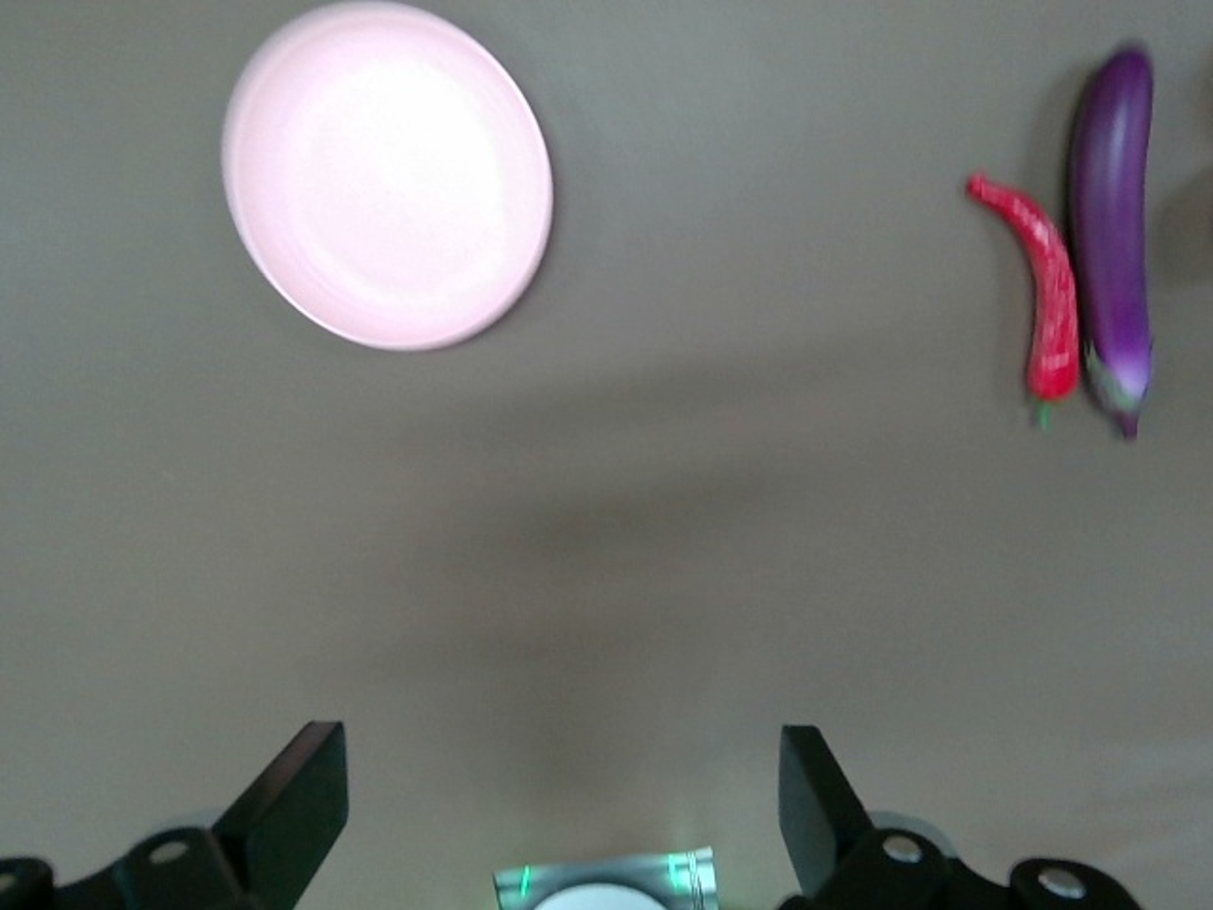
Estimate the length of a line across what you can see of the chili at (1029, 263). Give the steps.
Real size ≈ 14.4 cm
Edges: (1005, 187), (1070, 393)
Size in pixels = √((1070 - 1005)² + (393 - 187)²) = 216 px
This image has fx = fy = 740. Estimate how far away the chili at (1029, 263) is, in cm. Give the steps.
Depth = focal length × real size / size in pixels = 740 × 14.4 / 216 = 49.3 cm
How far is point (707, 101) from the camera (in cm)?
45.8
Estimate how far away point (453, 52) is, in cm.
43.5
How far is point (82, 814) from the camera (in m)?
0.625
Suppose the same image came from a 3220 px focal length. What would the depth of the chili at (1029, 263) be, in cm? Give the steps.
Depth = focal length × real size / size in pixels = 3220 × 14.4 / 216 = 214.7 cm
